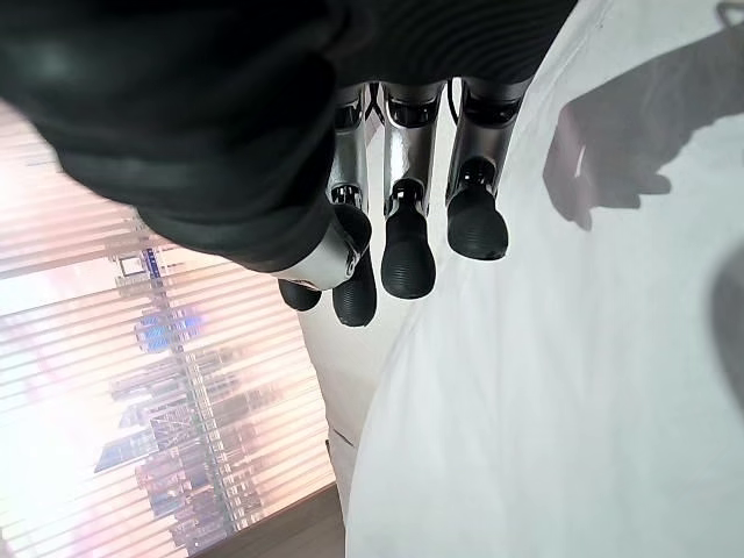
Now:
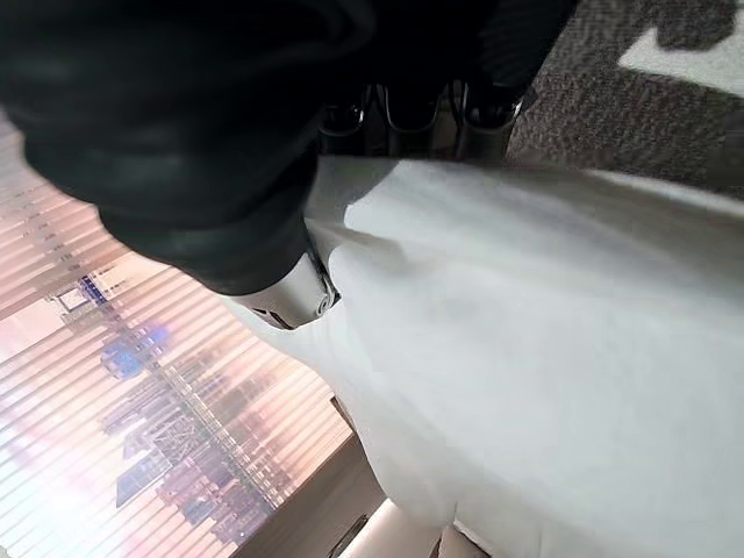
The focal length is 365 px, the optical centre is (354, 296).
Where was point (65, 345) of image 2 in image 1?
[109, 305]
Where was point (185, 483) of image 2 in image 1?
[163, 471]
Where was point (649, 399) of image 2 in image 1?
out of view
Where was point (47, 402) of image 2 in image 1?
[73, 351]
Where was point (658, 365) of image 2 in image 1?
out of view
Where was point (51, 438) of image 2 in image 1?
[64, 385]
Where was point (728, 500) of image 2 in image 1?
out of view
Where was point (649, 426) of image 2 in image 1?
out of view
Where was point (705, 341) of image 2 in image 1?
out of view
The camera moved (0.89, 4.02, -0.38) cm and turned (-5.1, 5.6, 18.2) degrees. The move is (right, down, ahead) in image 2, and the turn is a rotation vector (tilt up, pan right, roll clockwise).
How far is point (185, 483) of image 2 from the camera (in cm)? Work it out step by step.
Same point in image 1: (163, 471)
Lens distortion: small
Corrected for the turn = (163, 471) rotated by (5.1, -5.6, -18.2) degrees = (187, 496)
Shift in y = 496 − 483 = 13 px
Pixels from centre = 496 − 296 = 200 px
Depth = (focal length × move down − pixels from centre × move ahead) / shift = (365 × 4.02 − 200 × (-0.38)) / 13 = (1467.3 − (-76)) / 13 = 1543.3 / 13 = 118.7 cm
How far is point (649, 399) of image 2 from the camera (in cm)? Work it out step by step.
Same point in image 1: out of view, so can't triangulate
Depth by eye ≈ 8.4 cm
